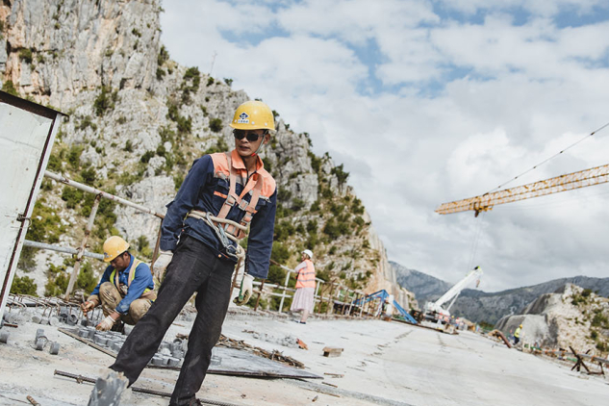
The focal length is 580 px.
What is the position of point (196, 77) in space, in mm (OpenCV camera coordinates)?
(-12291, -14127, 65886)

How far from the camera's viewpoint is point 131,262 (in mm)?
6338

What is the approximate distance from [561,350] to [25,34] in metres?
48.9

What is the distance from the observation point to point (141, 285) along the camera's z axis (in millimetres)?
6119

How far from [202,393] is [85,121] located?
2067 inches

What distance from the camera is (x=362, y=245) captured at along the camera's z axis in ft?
222

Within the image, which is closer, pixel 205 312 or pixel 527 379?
pixel 205 312

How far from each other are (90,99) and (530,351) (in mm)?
42372

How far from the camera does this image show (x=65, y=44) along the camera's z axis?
52.8m

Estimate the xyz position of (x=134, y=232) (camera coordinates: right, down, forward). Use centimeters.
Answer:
(-1406, 245, 4712)

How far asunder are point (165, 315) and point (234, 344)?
386 cm

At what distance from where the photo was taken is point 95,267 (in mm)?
45034

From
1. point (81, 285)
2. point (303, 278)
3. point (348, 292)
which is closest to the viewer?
point (303, 278)

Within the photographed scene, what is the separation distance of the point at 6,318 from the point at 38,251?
40.9 m

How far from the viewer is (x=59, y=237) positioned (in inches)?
1754

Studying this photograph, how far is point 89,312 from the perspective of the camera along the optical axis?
658 centimetres

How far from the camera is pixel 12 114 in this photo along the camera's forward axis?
4.04 meters

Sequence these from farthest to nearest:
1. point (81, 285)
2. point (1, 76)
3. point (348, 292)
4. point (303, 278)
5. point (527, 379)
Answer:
1. point (1, 76)
2. point (81, 285)
3. point (348, 292)
4. point (303, 278)
5. point (527, 379)

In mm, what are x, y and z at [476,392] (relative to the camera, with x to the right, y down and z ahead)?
(2279, 2521, 7681)

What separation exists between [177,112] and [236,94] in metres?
8.92

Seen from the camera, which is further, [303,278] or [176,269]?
[303,278]

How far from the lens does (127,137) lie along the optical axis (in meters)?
53.5
